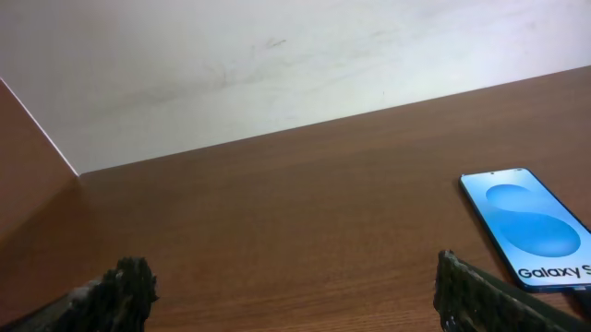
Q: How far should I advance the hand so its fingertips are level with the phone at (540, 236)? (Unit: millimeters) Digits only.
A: 143
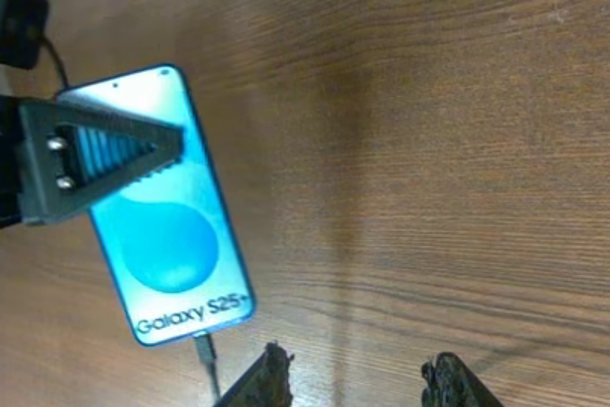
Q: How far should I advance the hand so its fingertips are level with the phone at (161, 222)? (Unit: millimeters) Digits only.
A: 175
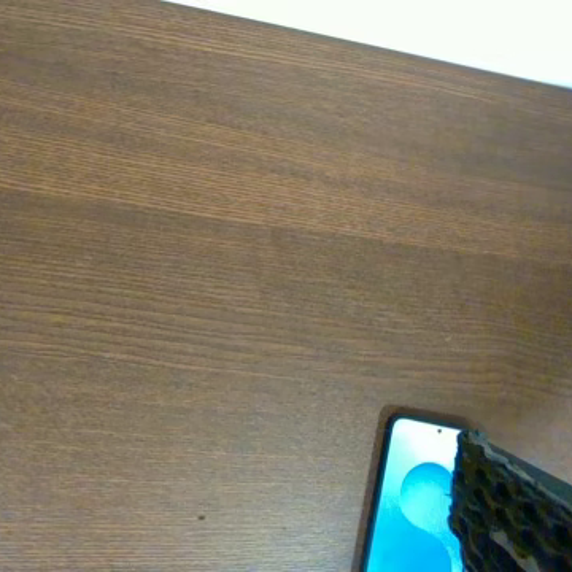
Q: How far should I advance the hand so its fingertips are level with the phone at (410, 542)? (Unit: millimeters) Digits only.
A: 171
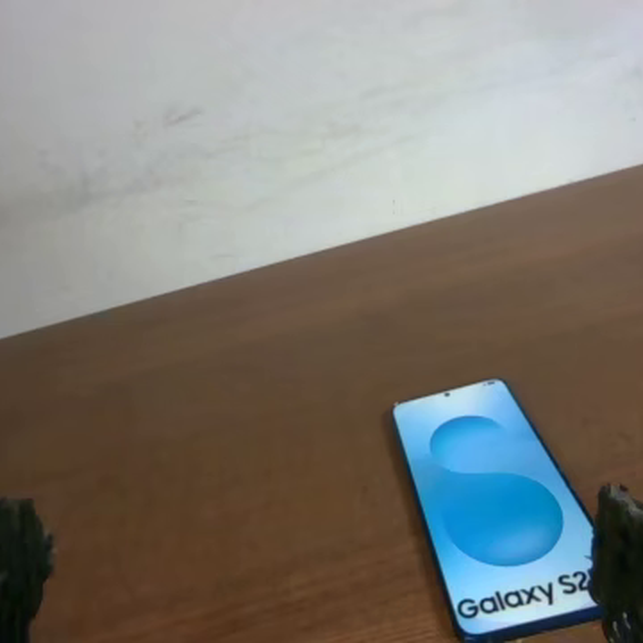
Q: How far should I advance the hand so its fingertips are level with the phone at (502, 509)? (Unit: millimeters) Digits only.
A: 145
